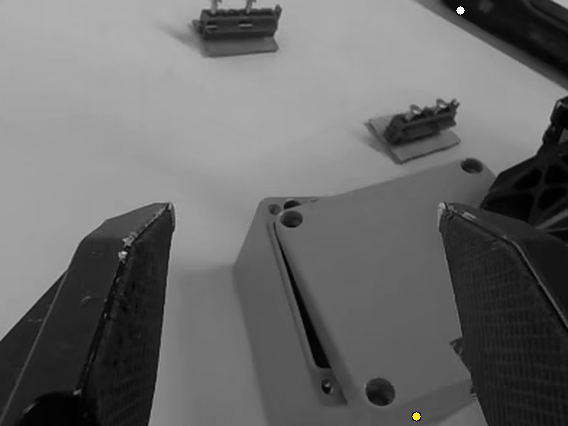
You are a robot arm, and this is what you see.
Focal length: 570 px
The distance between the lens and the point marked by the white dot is 41 centimetres.
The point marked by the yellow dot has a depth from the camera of 16 centimetres.
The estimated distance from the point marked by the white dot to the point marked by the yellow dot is 33 centimetres.
